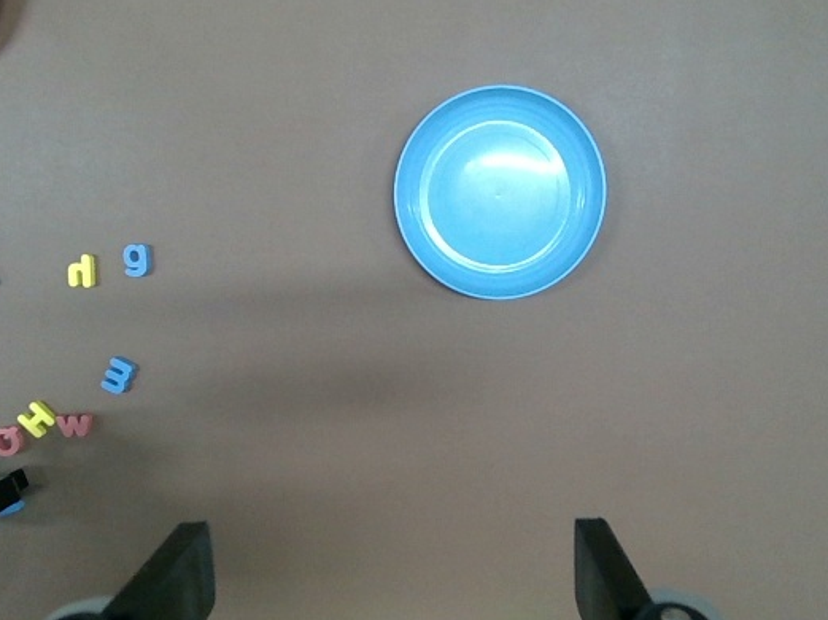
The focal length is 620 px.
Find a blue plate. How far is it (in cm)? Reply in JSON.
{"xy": [501, 170], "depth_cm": 58.9}
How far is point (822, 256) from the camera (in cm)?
59.4
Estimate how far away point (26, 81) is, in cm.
59.4
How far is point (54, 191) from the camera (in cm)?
61.2
